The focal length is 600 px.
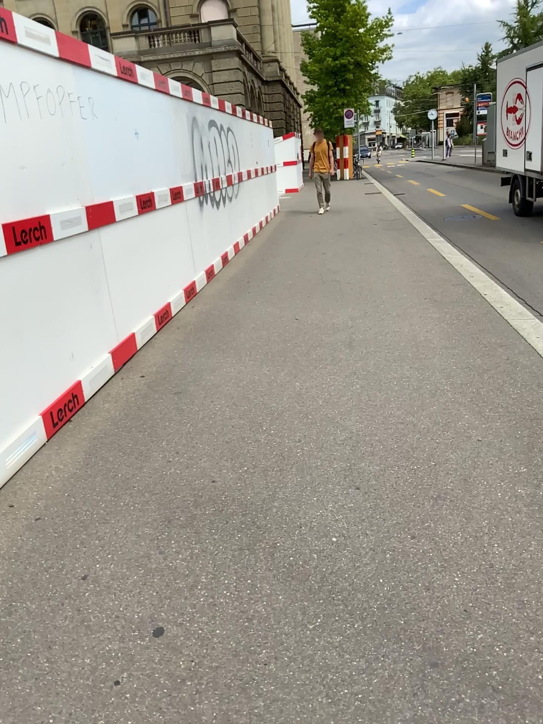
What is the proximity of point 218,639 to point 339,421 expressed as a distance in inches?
61.9

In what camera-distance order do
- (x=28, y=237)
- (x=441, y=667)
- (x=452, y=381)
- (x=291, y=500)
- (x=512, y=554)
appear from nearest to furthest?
(x=441, y=667) < (x=512, y=554) < (x=291, y=500) < (x=28, y=237) < (x=452, y=381)

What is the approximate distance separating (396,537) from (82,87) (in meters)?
3.34

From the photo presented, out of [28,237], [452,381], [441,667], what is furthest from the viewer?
[452,381]

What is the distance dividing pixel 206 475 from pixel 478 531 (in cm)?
118

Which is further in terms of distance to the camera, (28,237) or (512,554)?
(28,237)

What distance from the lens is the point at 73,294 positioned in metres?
3.65

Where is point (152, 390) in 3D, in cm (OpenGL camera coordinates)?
(-76, -19, -379)

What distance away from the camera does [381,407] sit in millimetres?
3342

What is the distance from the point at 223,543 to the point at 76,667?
2.20 feet

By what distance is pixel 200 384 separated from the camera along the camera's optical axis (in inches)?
151

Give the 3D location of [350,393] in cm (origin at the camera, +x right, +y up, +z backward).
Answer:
(46, -20, -356)

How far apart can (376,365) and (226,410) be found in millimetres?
1130

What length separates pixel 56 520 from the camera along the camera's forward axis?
8.03 feet

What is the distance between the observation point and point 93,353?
3.90m

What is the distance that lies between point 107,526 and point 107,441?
2.61 ft

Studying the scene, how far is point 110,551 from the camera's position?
2242 mm

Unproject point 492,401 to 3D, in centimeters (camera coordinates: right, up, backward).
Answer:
(122, -23, -334)

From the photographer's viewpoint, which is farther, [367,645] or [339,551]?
[339,551]

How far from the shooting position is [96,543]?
2.30 m

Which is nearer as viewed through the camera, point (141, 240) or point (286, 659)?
point (286, 659)

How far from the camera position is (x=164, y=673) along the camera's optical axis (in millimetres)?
1699

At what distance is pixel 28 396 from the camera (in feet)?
10.2
